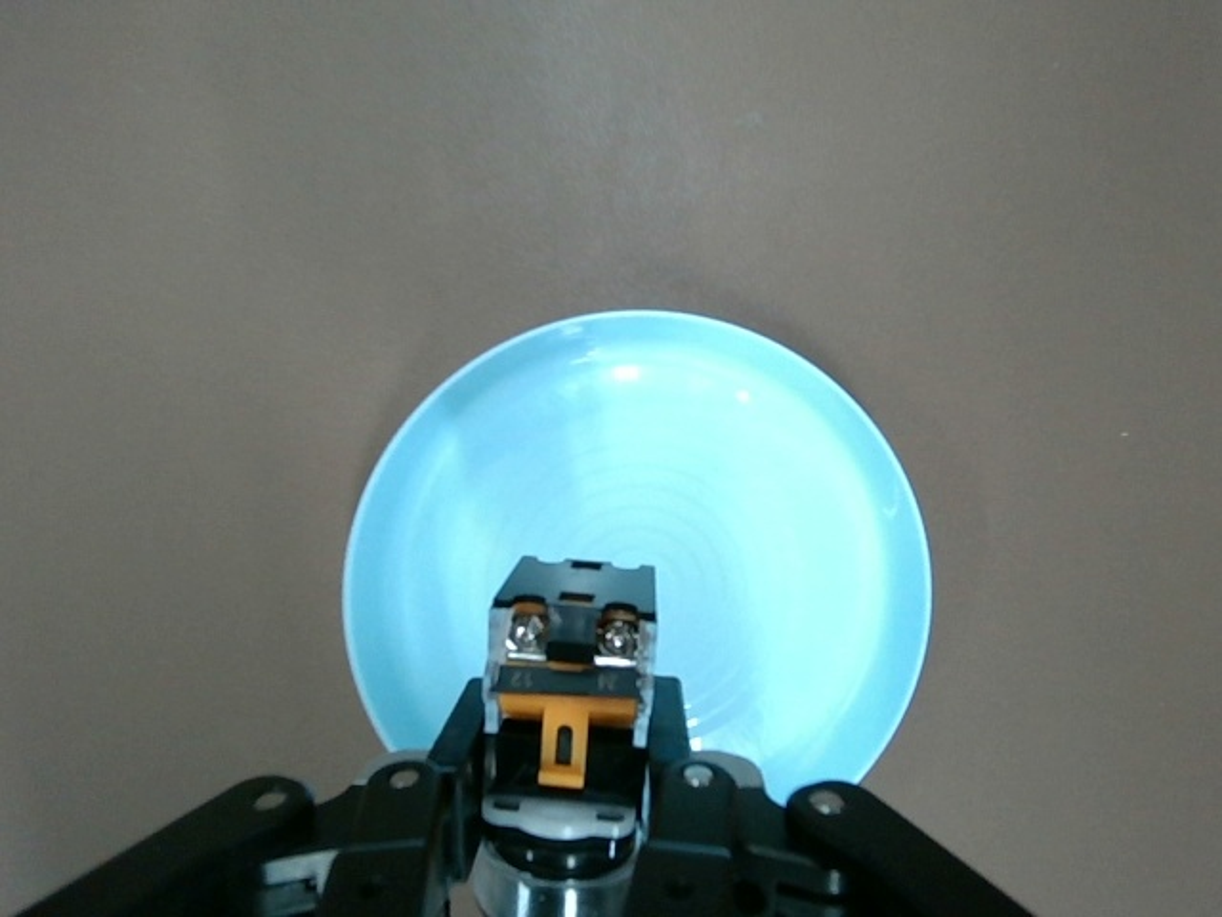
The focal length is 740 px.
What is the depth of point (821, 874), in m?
0.103
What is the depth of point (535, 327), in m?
0.243
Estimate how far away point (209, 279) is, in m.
0.238
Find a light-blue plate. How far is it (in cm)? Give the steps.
Position in the image: (669, 440)
Endpoints: (359, 507), (928, 583)
Size in the image = √((928 - 359)² + (583 - 507)²) = 574 px
Real size ≈ 18.1 cm
Distance = focal length · real size / size in the image = 740 · 18.1 / 574 = 23.3 cm
